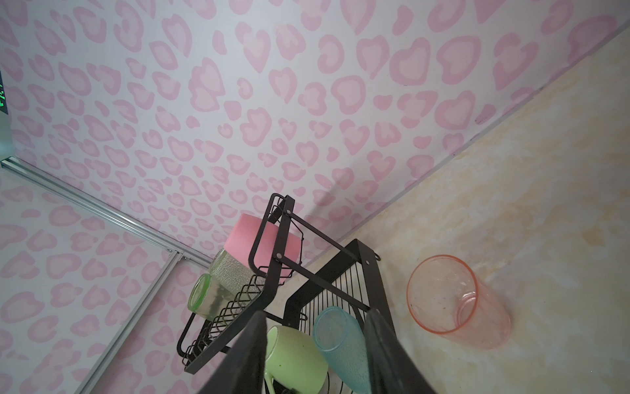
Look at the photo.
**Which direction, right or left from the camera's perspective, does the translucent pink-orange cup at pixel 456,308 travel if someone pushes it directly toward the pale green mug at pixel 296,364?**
left

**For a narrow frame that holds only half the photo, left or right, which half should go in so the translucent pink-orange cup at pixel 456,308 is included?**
right

